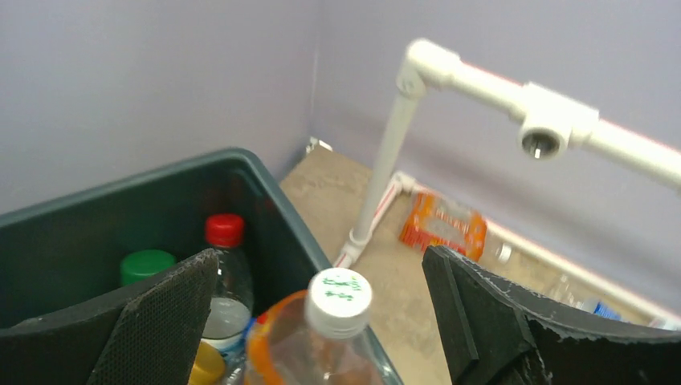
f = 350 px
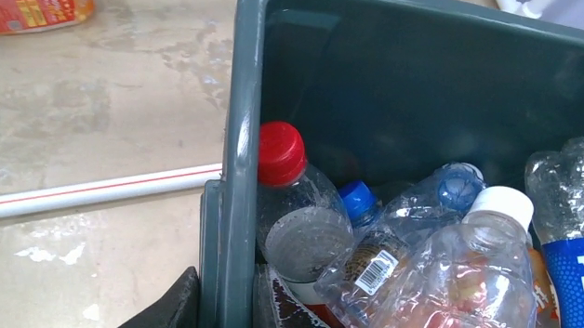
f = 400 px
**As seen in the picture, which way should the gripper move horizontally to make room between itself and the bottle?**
left

